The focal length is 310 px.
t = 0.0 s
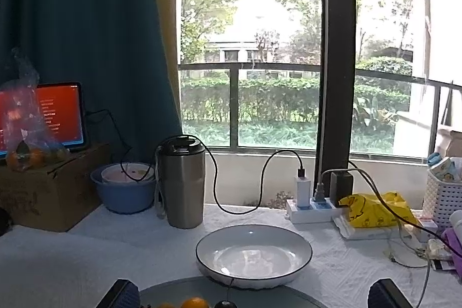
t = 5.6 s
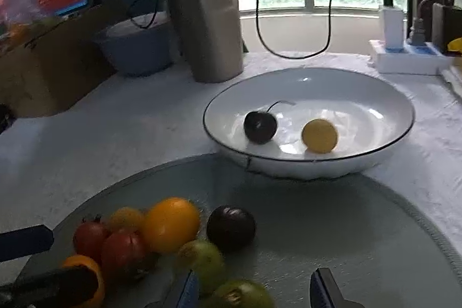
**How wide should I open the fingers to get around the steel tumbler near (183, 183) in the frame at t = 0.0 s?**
8.8 centimetres

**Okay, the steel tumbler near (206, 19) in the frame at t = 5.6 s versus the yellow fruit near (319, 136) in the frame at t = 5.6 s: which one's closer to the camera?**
the yellow fruit

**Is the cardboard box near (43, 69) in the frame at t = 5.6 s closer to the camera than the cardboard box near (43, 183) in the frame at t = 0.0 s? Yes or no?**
yes

